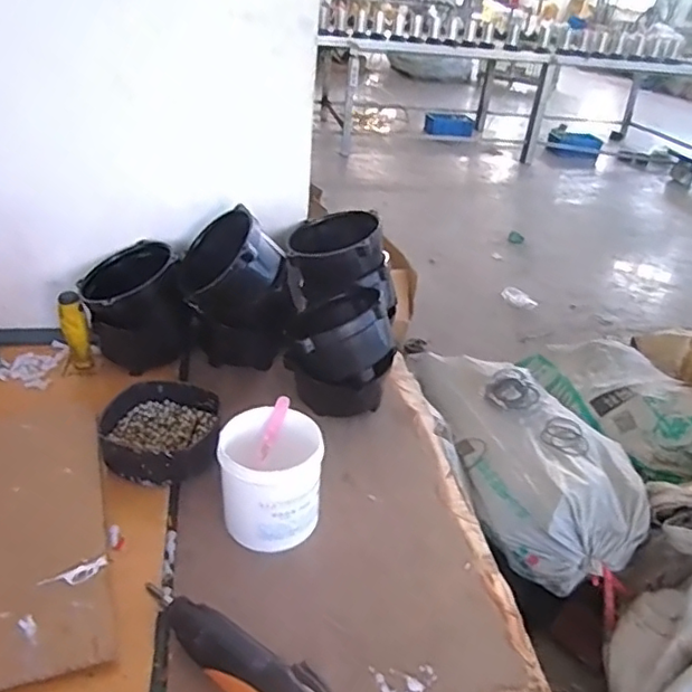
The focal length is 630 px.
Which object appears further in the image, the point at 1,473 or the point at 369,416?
the point at 369,416

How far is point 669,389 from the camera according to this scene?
6.232 feet

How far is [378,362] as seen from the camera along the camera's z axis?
2.420 ft

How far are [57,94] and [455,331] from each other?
2.107 m

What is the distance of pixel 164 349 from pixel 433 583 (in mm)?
476

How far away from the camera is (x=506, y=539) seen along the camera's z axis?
1.339m

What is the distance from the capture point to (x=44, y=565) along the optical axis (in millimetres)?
555

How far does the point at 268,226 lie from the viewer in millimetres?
890

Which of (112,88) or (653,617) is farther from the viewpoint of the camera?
(653,617)

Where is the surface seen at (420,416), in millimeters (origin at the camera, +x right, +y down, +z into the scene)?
(96, 90, 805)

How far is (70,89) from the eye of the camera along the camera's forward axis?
0.804m

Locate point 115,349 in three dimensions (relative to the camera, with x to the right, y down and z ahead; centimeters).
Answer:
(-30.4, 0.5, 83.6)

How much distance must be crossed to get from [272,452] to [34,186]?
51.2 cm

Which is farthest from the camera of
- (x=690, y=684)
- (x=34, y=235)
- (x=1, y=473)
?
(x=690, y=684)

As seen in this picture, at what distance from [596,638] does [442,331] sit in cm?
151.7

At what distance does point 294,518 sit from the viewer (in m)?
0.587

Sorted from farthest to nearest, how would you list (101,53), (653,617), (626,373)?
(626,373), (653,617), (101,53)

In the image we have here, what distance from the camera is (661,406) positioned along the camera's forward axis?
1.809 meters

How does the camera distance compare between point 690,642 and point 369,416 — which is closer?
point 369,416

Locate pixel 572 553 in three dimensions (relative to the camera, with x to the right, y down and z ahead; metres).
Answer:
(0.464, 0.425, 1.285)

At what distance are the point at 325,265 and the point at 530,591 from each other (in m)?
0.969

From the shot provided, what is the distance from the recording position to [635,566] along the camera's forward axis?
145.2 centimetres

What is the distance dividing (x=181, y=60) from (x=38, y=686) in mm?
714
